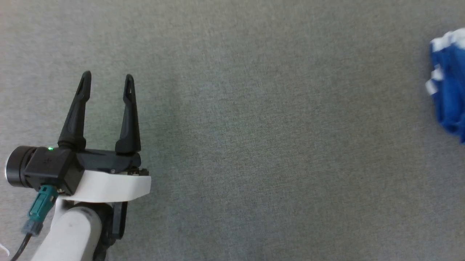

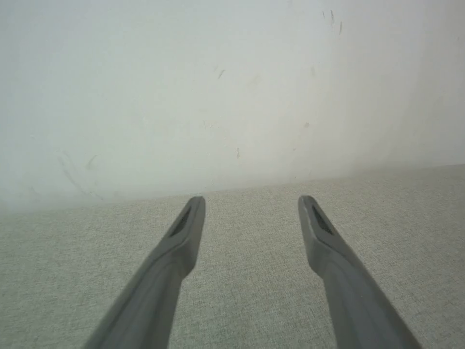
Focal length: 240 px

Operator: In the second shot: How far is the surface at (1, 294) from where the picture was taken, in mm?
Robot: 205 mm.
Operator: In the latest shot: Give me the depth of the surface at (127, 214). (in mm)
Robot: 296 mm.
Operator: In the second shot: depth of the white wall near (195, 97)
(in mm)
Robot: 366 mm.
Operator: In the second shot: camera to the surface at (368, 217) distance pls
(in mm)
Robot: 263 mm.
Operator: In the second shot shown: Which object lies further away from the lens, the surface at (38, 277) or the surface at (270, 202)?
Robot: The surface at (270, 202).
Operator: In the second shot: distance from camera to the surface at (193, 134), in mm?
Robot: 397 mm.
